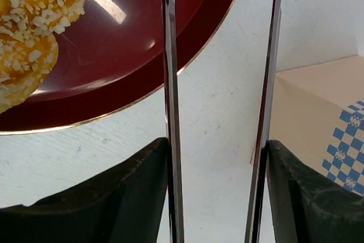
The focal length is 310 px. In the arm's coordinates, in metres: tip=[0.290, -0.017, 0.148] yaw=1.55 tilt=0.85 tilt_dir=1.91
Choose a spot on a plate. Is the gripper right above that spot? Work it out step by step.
Plate: at (125, 38)
Going straight down, the gripper lands at: (92, 62)
Offset right in the picture ≈ 0.029 m
Offset up in the picture ≈ 0.012 m
Picture right, in the arm's axes = (cos(yaw), sin(yaw)) = (cos(1.55), sin(1.55)) = (0.021, 1.000)
Picture up, in the arm's axes = (-sin(yaw), cos(yaw)) = (-1.000, 0.021)
Move = offset right * picture right + offset up * picture up = 0.029 * (0.021, 1.000) + 0.012 * (-1.000, 0.021) = (-0.011, 0.029) m
Target = tip + move = (0.290, -0.017) + (-0.011, 0.029) = (0.279, 0.012) m
Distance to move = sqrt((-0.011)^2 + 0.029^2) = 0.031 m
Lined up (within 0.02 m)? 0.031 >= 0.02, so no
